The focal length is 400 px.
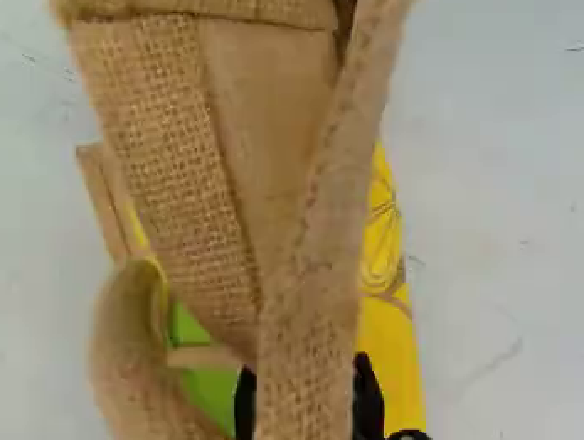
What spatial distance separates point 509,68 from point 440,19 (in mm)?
63

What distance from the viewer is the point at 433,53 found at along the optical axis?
1.029ft

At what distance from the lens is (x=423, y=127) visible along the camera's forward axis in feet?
1.047

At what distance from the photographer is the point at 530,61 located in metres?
0.309

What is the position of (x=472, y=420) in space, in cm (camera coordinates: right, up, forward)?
(16.3, -18.1, 33.7)

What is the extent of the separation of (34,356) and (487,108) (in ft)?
1.429

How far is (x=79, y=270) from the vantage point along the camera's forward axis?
346 millimetres

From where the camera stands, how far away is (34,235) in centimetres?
34.5

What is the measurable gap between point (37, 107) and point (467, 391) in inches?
16.85

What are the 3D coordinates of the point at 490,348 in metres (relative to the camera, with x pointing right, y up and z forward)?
(0.172, -0.111, 0.331)

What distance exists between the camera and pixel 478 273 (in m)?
0.326

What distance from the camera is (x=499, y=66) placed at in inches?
12.26

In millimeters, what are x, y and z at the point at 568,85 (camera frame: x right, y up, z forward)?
(208, 100, 309)

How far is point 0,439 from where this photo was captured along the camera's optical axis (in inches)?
14.41

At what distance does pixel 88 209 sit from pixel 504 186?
336 millimetres

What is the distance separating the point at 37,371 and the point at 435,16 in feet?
1.454

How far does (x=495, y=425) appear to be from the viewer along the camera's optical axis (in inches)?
13.23

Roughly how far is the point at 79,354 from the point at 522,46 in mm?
440
